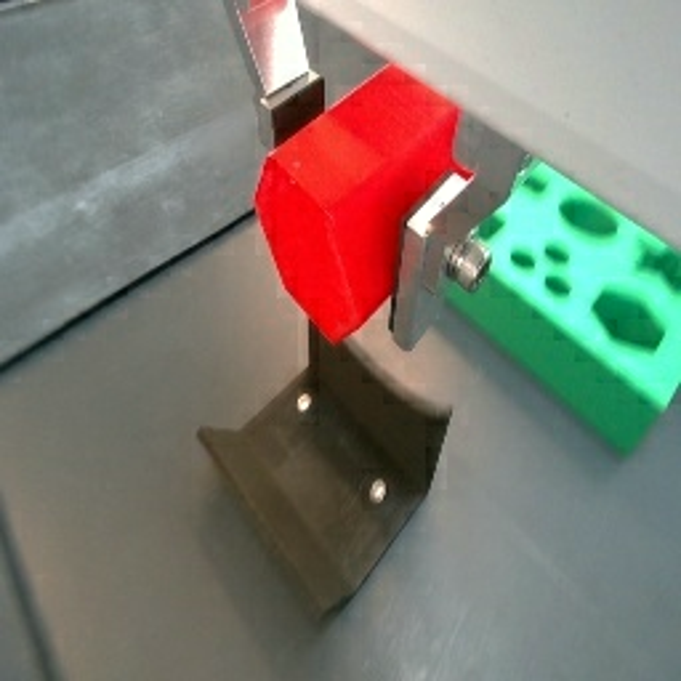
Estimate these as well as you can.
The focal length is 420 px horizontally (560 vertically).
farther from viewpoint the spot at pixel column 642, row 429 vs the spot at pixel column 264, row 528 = spot at pixel column 642, row 429
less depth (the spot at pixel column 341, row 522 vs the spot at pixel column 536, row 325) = spot at pixel column 341, row 522
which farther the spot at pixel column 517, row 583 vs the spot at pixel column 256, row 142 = spot at pixel column 256, row 142
